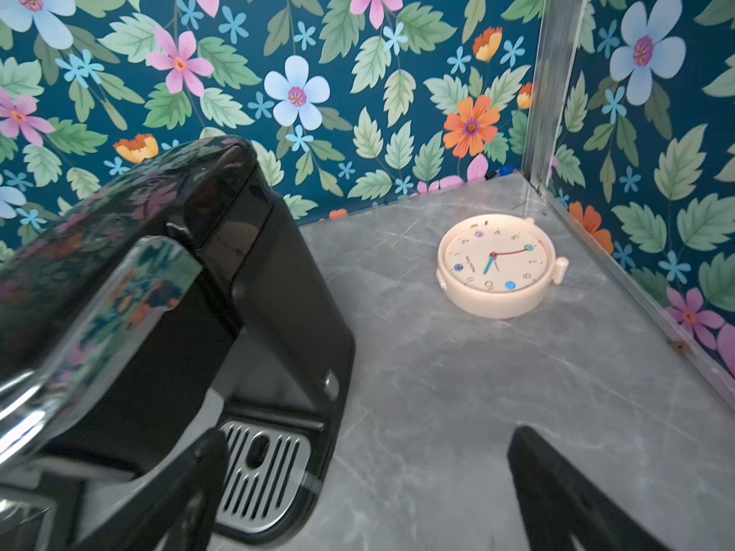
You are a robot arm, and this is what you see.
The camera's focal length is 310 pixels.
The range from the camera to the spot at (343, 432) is 30.6 centimeters.
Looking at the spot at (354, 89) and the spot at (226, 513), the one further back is the spot at (354, 89).
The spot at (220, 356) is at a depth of 18.8 centimeters.
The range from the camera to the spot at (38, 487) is 29.2 centimeters.
